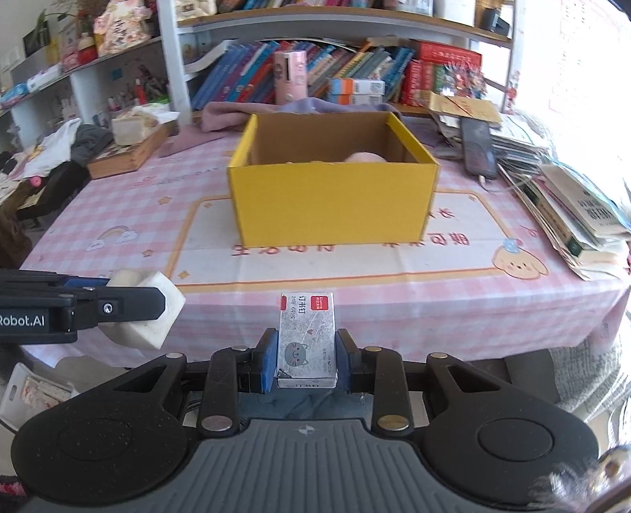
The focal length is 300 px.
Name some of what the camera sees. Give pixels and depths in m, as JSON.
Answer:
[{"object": "printed paper staple box", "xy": [307, 339], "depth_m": 0.139}, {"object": "yellow box", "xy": [335, 202], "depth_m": 0.353}, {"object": "pink-and-white checked tablecloth", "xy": [114, 206], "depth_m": 0.494}]

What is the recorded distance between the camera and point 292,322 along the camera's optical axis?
146 mm

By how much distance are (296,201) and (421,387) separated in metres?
0.291

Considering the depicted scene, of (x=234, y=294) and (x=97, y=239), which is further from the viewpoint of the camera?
(x=97, y=239)

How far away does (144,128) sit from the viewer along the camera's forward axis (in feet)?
1.932

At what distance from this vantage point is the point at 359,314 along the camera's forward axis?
33.8 centimetres

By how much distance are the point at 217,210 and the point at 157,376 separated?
41.9 cm

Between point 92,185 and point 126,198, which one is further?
point 92,185

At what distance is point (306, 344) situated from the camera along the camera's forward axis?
0.136 meters

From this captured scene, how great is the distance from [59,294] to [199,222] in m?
0.372

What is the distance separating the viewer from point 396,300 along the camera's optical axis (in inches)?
13.12

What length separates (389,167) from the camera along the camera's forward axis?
321 millimetres

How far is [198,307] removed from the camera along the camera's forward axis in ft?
1.085

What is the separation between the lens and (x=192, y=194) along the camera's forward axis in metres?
0.505

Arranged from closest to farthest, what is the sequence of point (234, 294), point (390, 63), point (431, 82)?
1. point (234, 294)
2. point (390, 63)
3. point (431, 82)

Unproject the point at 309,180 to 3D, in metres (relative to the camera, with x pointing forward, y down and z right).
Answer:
(0.330, -0.084, -0.006)

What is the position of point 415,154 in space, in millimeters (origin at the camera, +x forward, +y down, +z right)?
(384, -141, 138)

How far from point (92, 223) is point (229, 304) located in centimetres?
37.0
